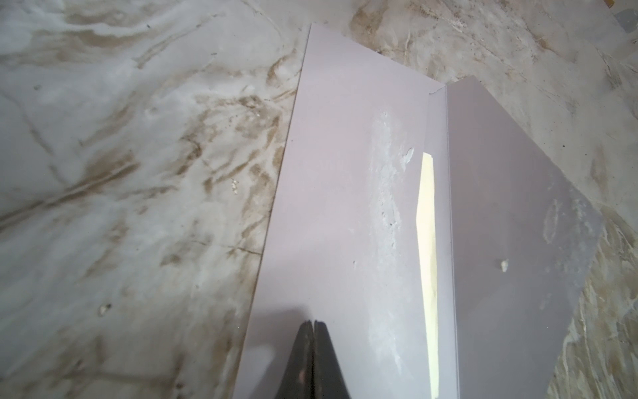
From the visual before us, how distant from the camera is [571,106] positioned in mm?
229

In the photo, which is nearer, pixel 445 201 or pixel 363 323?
pixel 363 323

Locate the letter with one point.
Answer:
[426,242]

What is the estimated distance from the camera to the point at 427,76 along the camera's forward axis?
0.561 feet

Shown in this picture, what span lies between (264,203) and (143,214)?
0.049m

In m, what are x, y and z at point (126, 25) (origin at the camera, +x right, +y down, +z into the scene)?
(-0.092, -0.085, 0.110)

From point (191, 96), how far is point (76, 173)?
56 mm

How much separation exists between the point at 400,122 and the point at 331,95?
50mm

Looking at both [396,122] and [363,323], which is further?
[396,122]

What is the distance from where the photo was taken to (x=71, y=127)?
92 mm

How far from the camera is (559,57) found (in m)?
0.249

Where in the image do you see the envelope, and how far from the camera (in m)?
(331, 207), 0.119 m

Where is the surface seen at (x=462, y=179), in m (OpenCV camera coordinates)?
(0.102, -0.020, 0.153)

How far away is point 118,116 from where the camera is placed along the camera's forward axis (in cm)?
9.9

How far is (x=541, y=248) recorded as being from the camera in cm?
16.1

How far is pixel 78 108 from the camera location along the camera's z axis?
95 mm

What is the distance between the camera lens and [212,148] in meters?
0.108

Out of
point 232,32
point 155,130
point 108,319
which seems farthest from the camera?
point 232,32

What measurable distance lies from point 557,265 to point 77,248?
0.911 feet
